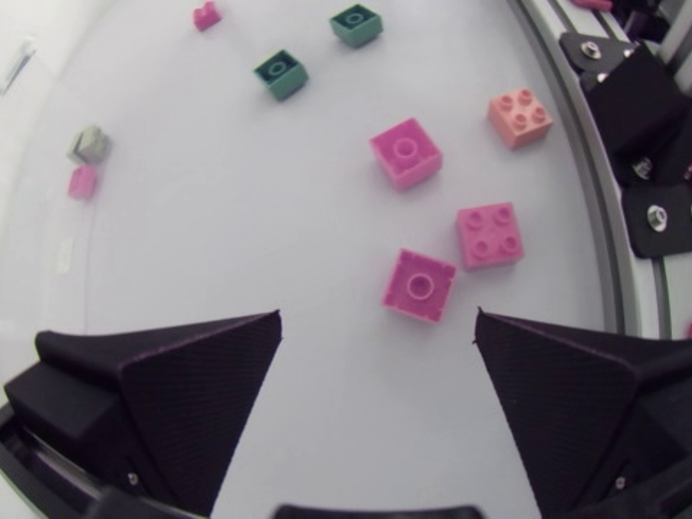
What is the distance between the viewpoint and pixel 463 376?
0.166 meters

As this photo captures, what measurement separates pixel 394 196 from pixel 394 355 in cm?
9.5

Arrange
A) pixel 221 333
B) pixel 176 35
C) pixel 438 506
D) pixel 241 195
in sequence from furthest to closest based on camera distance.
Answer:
1. pixel 176 35
2. pixel 241 195
3. pixel 438 506
4. pixel 221 333

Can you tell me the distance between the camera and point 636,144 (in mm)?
110

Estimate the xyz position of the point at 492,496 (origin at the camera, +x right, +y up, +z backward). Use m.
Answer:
(0.083, -0.147, -0.145)

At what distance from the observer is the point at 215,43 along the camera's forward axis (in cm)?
28.2

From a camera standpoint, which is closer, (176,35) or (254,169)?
(254,169)

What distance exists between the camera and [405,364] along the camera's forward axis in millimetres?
176

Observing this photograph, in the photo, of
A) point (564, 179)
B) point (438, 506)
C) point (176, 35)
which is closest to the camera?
point (438, 506)

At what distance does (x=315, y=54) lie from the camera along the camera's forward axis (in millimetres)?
239

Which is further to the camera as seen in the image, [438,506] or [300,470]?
[300,470]

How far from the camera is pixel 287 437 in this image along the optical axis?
7.18 inches

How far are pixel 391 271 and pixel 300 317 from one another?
61 millimetres

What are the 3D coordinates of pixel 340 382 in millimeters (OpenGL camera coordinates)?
(-4, -72, -182)

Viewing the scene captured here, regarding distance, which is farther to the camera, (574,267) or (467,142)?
(467,142)

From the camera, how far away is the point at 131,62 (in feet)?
1.089

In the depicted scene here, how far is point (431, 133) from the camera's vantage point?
199 mm

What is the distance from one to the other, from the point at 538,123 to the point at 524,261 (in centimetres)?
8.8

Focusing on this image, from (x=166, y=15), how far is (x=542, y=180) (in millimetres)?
555

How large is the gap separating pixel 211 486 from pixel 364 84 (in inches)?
9.84

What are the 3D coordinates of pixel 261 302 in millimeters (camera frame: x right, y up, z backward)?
(-54, -27, -204)

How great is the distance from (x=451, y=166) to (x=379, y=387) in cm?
14.1

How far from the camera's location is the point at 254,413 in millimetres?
190
